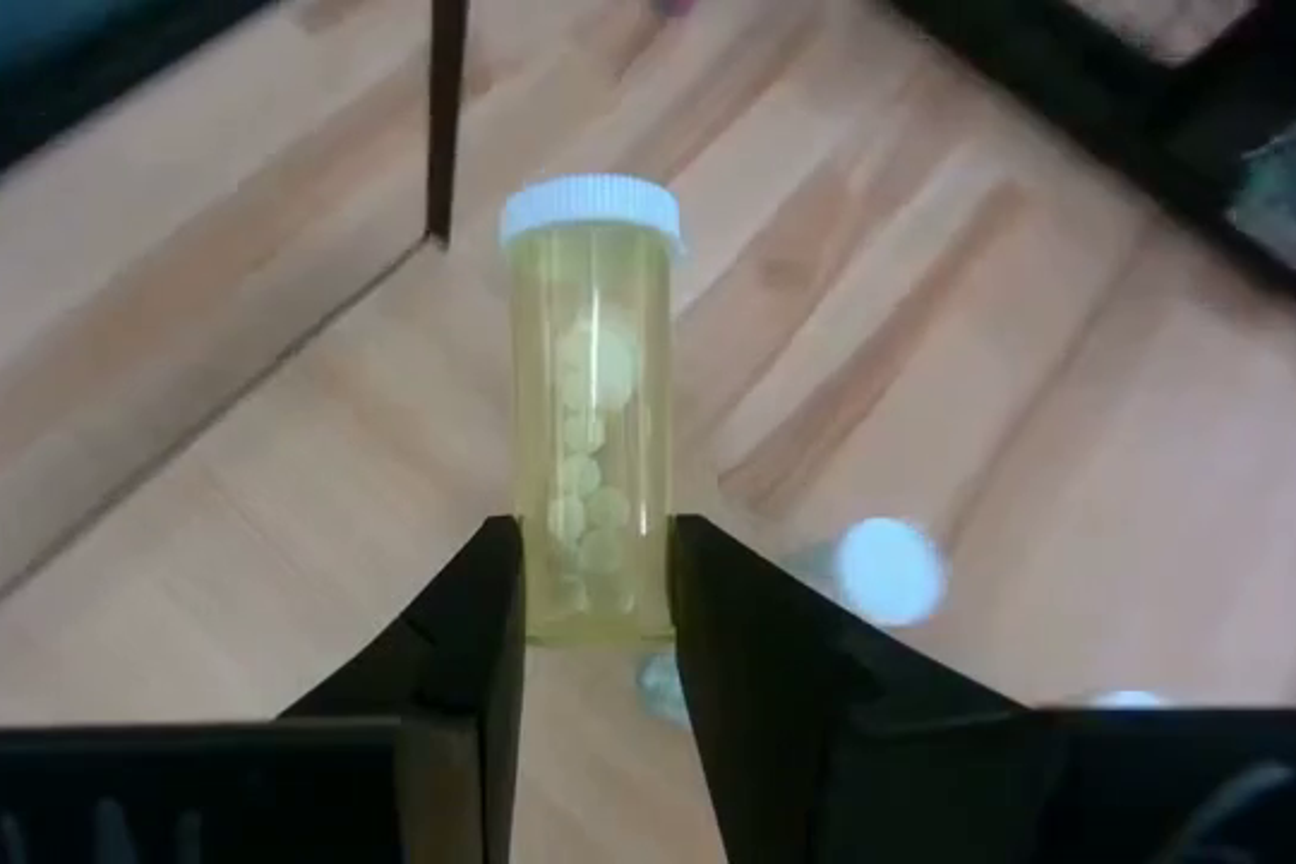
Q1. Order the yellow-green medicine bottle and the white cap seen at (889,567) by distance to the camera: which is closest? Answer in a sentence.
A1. Between the yellow-green medicine bottle and the white cap seen at (889,567), the one more in the foreground is the yellow-green medicine bottle.

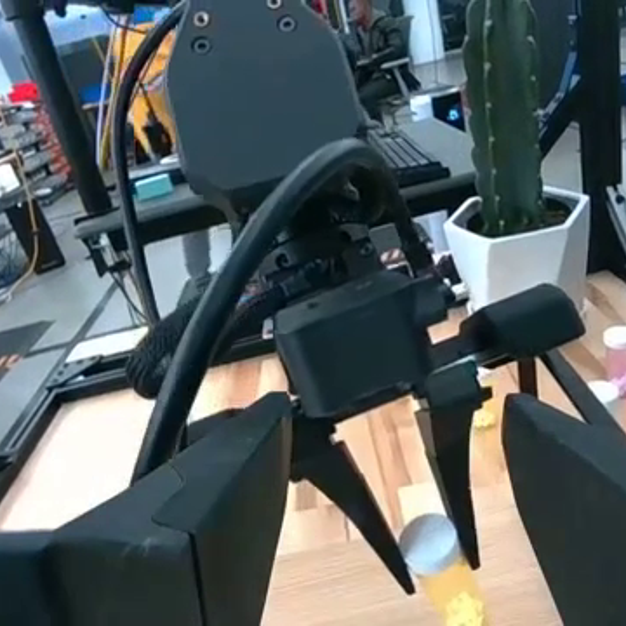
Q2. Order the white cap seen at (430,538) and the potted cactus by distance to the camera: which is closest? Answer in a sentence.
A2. Between the white cap seen at (430,538) and the potted cactus, the one more in the foreground is the white cap.

